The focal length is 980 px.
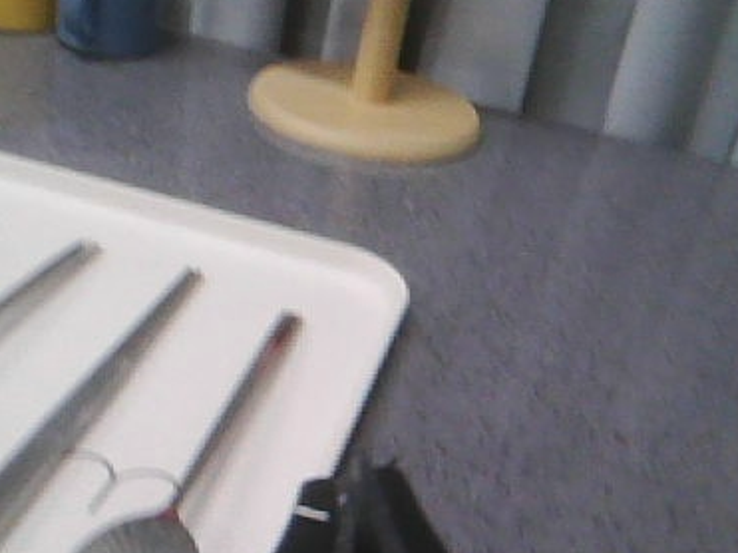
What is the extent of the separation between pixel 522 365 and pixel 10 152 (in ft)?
0.877

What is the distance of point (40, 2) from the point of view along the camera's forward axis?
0.637 metres

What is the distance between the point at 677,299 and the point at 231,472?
25.5cm

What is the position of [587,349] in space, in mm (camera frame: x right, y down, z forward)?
(92, 30, 414)

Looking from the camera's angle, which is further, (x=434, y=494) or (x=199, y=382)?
(x=199, y=382)

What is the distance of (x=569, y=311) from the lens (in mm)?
439

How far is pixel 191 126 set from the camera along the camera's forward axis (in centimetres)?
54.8

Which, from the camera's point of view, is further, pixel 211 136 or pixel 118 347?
pixel 211 136

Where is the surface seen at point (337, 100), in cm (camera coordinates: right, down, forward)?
(-1.9, -10.7, 59.7)

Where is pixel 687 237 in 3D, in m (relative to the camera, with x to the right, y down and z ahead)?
(0.171, -0.021, 0.536)

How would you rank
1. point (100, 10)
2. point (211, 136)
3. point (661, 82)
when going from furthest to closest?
point (661, 82) → point (100, 10) → point (211, 136)

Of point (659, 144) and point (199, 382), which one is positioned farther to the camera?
point (659, 144)

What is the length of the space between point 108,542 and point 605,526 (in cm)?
15.7

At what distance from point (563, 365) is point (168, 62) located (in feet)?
1.184

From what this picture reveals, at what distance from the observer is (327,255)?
0.424 metres

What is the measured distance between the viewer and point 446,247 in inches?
18.58

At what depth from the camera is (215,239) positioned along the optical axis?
16.96 inches

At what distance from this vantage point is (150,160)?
0.499m

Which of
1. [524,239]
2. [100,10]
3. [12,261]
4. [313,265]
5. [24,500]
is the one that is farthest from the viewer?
[100,10]

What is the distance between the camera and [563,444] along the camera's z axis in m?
0.352

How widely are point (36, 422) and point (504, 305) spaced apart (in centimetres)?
21.0

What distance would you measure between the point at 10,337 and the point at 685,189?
1.358 ft

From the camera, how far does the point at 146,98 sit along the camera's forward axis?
57.2cm
